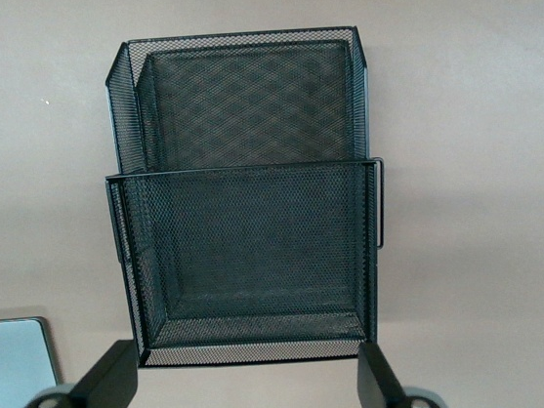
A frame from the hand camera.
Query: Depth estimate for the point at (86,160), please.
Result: Approx. 49.6 cm.
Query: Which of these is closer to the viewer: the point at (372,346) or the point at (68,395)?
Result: The point at (68,395).
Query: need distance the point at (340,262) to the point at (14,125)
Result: Approx. 46.2 cm.
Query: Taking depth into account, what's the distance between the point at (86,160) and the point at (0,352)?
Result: Approx. 32.3 cm.
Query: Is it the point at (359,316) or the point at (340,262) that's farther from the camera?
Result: The point at (340,262).
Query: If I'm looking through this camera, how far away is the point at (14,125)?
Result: Approx. 48.9 cm.
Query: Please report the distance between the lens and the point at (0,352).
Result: Approx. 55.0 cm.
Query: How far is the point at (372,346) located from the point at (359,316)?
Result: Approx. 30.8 cm.
